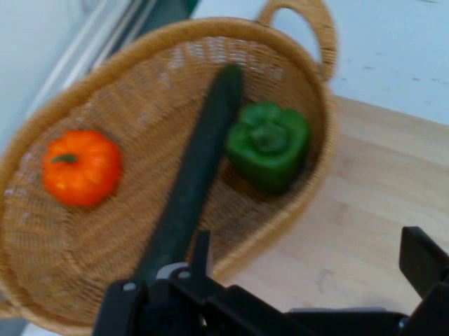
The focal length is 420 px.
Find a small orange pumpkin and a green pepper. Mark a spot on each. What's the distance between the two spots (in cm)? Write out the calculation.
Small orange pumpkin: at (81, 166), depth ≈ 42.7 cm
Green pepper: at (268, 143), depth ≈ 37.0 cm
Gap in the image plane ≈ 18.3 cm
Depth gap = 42.7 - 37.0 = 5.7 cm
Distance = √(gap in the image plane² + depth gap²) = √(18.3² + 5.7²) = 19.2 cm
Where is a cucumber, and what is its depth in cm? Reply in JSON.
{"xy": [193, 183], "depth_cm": 39.9}
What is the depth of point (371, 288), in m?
0.377
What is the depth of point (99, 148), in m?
0.440
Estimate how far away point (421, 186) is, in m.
0.407
